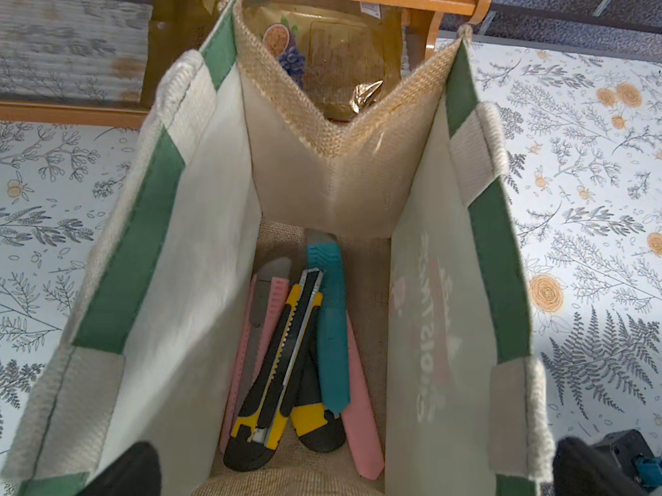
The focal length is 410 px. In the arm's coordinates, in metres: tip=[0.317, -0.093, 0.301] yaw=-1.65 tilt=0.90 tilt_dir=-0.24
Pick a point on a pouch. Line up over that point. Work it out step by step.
Pouch: at (449, 269)
Where the gripper would land: (287, 429)
Error right in the picture ≈ 0.078 m
Error up in the picture ≈ 0.081 m
Picture right, in the arm's axes = (cos(yaw), sin(yaw)) = (cos(-1.65), sin(-1.65)) = (-0.079, -0.997)
Picture up, in the arm's axes = (-sin(yaw), cos(yaw)) = (0.997, -0.079)
Move = error right × picture right + error up × picture up = 0.078 × (-0.079, -0.997) + 0.081 × (0.997, -0.079) = (0.075, -0.084) m
New position = tip + move = (0.317, -0.093) + (0.075, -0.084) = (0.392, -0.177) m
Length of the move = √(0.075² + (-0.084)²) = 0.113 m
Already lined up (within 0.02 m)? 0.113 ≥ 0.02, so no
